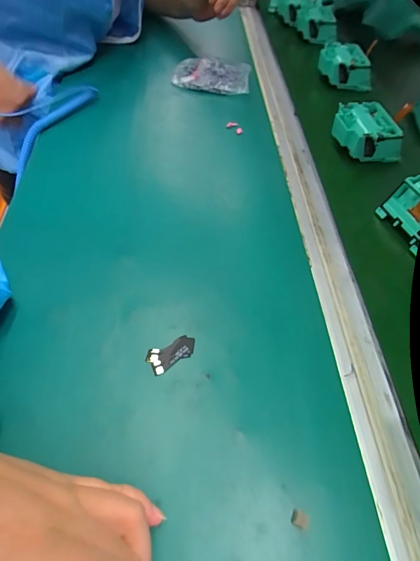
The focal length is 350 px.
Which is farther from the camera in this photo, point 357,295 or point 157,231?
point 157,231

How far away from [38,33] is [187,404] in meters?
0.53

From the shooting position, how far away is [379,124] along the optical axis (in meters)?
0.44

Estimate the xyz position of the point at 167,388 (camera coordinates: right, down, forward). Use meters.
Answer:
(-0.032, 0.079, 0.256)

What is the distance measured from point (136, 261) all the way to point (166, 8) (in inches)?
20.51

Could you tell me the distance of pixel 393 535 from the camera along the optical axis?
21.2 centimetres

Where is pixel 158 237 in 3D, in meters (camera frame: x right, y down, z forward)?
(-0.082, -0.069, 0.547)

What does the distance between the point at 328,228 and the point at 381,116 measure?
0.21 meters

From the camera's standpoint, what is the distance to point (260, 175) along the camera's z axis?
0.47 m

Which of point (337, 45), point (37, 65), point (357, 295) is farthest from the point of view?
point (337, 45)

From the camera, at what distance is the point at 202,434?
24.3 cm

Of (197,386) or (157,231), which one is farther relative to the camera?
(157,231)

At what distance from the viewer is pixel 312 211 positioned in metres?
0.38

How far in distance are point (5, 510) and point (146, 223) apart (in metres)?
0.43

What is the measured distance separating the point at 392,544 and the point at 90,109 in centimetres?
56.4

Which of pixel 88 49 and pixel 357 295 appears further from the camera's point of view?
pixel 88 49

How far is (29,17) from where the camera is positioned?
452 millimetres

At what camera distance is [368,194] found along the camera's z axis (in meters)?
0.42

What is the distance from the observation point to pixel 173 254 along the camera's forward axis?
54.8cm

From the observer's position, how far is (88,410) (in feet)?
0.81

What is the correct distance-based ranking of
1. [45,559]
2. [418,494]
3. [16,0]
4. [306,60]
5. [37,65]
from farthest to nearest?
[306,60] > [37,65] > [16,0] > [418,494] > [45,559]

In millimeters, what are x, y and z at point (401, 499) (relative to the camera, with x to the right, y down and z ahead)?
(123, 141, 223)

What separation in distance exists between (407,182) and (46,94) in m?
0.50
